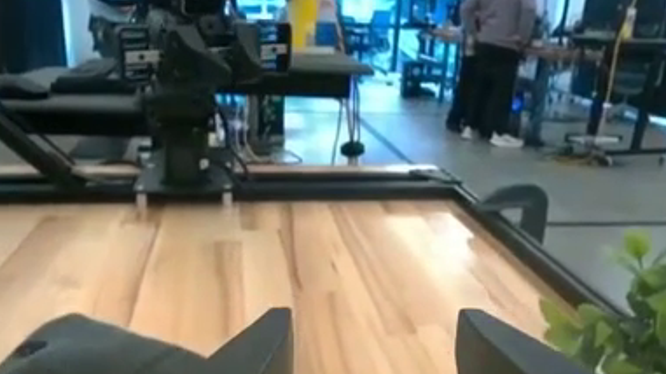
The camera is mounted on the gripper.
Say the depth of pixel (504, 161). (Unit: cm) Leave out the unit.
420.3
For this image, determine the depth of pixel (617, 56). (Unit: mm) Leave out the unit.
4339
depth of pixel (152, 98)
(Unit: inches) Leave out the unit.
27.1
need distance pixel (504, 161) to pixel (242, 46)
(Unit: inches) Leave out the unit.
152.7
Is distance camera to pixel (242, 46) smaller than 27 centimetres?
No
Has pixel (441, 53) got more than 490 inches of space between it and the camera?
No
